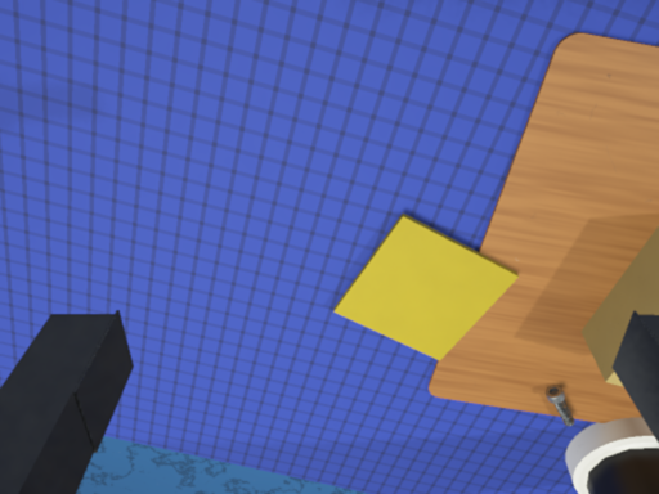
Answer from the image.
What lateral correction lines the TCP up with the tile seen at 424,288?
A: left by 5.1 cm B: right by 5.1 cm
B
What lateral correction lines the TCP up with the surface at 267,261?
A: right by 5.1 cm B: left by 5.1 cm
B
What lateral correction lines the TCP up with the bolt seen at 560,404?
A: right by 15.7 cm B: left by 15.7 cm
A
What lateral correction lines the TCP up with the surface at 313,476?
A: right by 2.4 cm B: left by 2.4 cm
B
What lateral correction lines the TCP up with the surface at 624,68?
A: left by 13.8 cm B: right by 13.8 cm
B
Along the gripper's pointing direction, would the bolt seen at 560,404 lie beyond a 10 cm advance?
A: Yes B: No
A
In the direction the fingers point, how far is the tile seen at 424,288 ahead of the jaws?
A: 19.0 cm B: 30.5 cm
A
